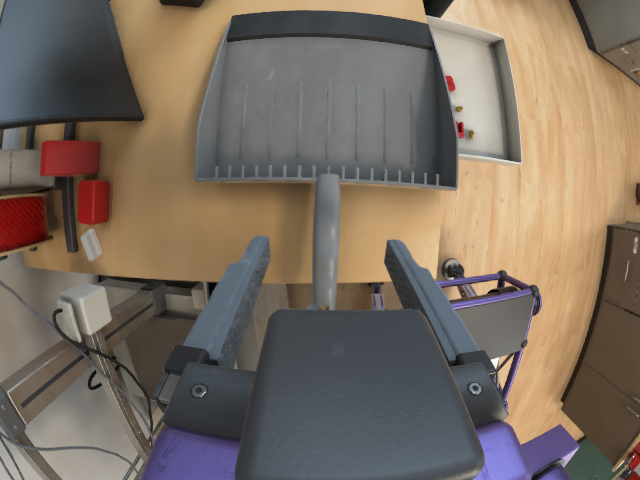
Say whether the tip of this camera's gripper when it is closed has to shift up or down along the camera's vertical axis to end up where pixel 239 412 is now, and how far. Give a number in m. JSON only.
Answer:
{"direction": "down", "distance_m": 0.031}

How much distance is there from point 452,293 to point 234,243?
3.526ft

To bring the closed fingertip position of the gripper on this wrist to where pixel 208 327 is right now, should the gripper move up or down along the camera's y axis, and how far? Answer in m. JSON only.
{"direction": "down", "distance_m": 0.025}

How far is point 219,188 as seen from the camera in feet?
0.885

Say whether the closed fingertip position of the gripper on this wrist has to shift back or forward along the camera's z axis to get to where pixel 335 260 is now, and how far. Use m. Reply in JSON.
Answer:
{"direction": "forward", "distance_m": 0.056}

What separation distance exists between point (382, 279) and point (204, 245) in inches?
7.99

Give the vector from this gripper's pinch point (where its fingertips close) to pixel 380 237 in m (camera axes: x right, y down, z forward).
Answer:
(0.059, -0.009, 0.111)

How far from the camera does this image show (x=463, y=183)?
3.250 feet

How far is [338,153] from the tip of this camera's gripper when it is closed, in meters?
0.133

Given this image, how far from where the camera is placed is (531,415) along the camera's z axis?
4.165ft

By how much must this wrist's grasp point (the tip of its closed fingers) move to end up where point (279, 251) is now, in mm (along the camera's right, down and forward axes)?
(-48, 6, 113)

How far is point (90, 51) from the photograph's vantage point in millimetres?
177

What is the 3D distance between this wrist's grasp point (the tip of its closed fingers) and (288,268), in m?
0.125

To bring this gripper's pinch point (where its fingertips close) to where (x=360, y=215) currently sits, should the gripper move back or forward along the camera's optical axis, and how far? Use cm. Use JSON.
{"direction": "forward", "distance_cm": 10.7}

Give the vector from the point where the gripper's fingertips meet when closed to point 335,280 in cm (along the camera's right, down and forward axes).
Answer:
(0.8, 2.9, 6.0)

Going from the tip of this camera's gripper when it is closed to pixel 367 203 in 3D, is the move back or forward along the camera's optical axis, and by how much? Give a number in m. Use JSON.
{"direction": "forward", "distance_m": 0.105}

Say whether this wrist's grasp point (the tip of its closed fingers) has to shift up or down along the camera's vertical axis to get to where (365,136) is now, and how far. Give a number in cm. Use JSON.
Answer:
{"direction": "up", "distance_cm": 11.3}

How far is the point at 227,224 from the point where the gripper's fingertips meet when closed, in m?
0.153

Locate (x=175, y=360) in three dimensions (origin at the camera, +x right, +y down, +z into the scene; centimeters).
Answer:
(-4.4, 3.6, 6.6)

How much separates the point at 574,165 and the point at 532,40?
74.8 centimetres
